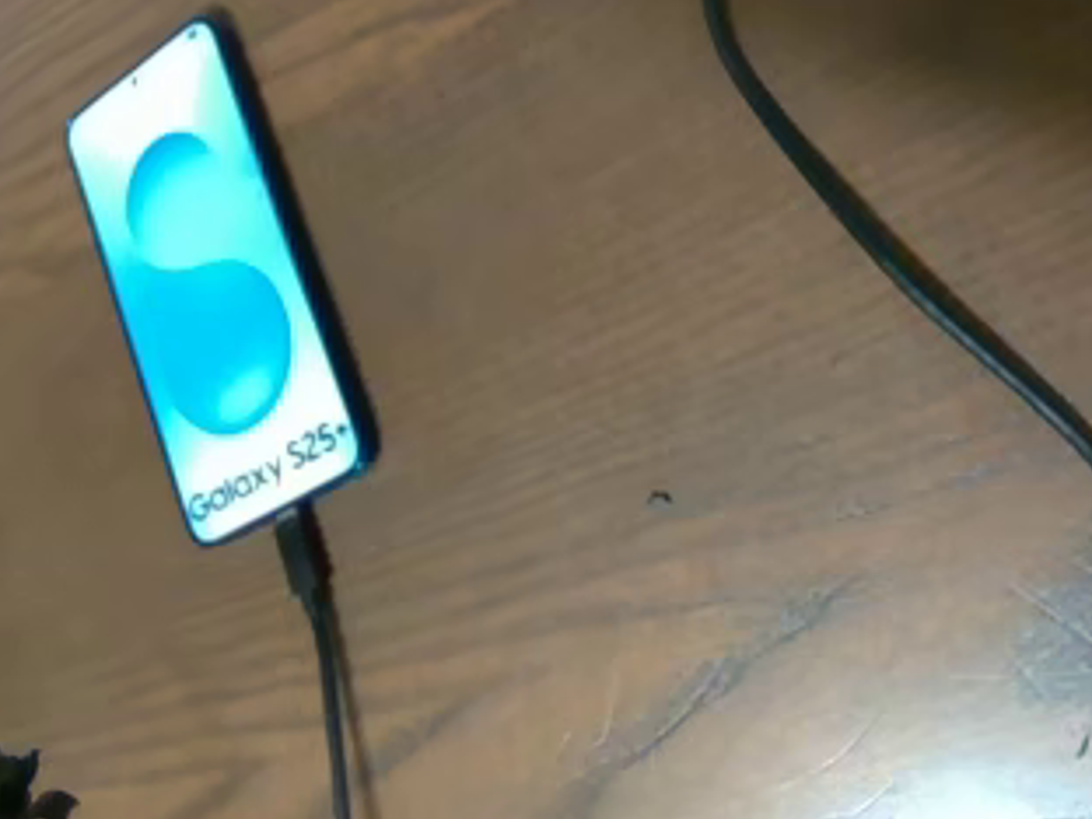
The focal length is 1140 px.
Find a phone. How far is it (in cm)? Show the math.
Position in the image: (243, 355)
Endpoints: (143, 65), (290, 507)
Apparent span = √((290 - 143)² + (507 - 65)²) = 466 px
Actual span ≈ 15.3 cm
Distance = focal length × actual span / apparent span = 1140 × 15.3 / 466 = 37.4 cm
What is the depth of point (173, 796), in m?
0.370
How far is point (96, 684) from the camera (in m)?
0.386
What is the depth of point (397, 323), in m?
0.334
